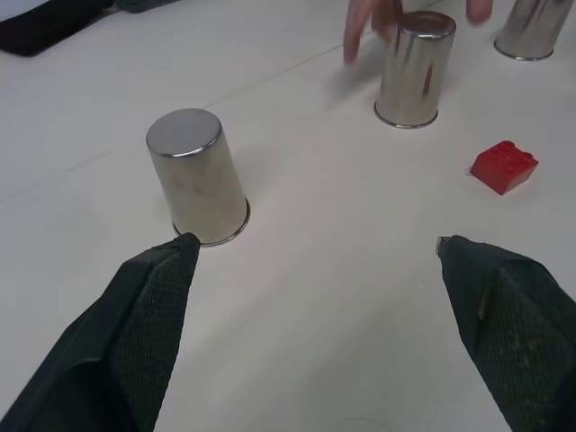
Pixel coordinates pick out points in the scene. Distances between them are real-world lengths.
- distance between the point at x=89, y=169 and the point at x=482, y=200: 32.0 cm
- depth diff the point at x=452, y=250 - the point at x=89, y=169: -21.3 cm
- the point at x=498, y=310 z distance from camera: 7.2 cm
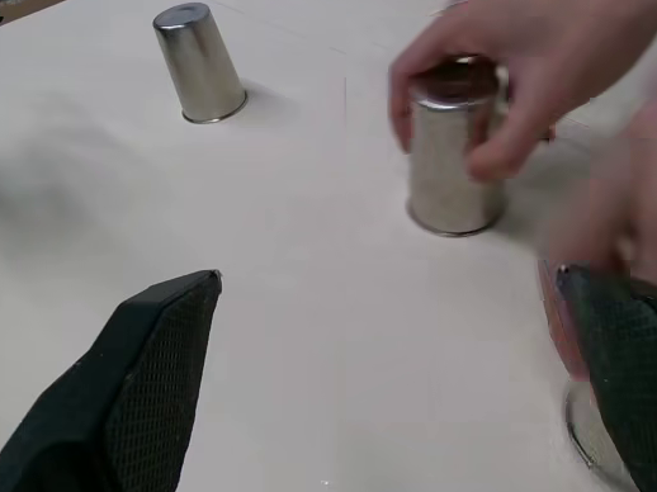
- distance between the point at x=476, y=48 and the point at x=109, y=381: 21.7 cm
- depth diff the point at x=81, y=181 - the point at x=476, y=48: 15.3 cm
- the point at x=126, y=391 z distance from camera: 6.2 cm
